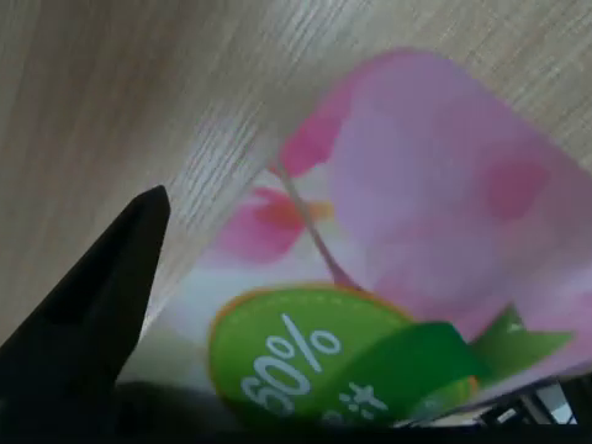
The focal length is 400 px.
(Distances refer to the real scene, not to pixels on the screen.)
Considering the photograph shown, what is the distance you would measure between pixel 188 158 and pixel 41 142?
0.114 metres

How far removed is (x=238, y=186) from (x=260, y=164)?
2.0 cm

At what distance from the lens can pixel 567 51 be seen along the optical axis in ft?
0.565

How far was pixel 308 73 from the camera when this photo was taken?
0.672ft

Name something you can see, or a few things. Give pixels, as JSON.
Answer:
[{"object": "pouch", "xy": [431, 247]}]

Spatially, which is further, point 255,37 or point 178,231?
point 178,231

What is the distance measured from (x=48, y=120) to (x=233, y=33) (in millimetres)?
145

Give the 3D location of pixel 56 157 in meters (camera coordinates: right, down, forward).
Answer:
(-0.164, -0.044, 0.271)

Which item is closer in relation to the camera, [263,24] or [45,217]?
[263,24]

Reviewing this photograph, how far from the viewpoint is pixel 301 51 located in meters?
0.202

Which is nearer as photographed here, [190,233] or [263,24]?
[263,24]

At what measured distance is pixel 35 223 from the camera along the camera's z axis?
0.300 metres

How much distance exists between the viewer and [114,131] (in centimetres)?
25.0

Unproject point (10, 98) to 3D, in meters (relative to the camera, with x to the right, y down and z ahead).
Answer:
(-0.192, -0.083, 0.265)

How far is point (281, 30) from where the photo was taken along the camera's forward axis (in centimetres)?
20.1

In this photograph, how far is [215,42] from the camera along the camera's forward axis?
0.695 ft

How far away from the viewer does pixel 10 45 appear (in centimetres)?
25.0

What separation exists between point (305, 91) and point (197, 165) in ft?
0.261
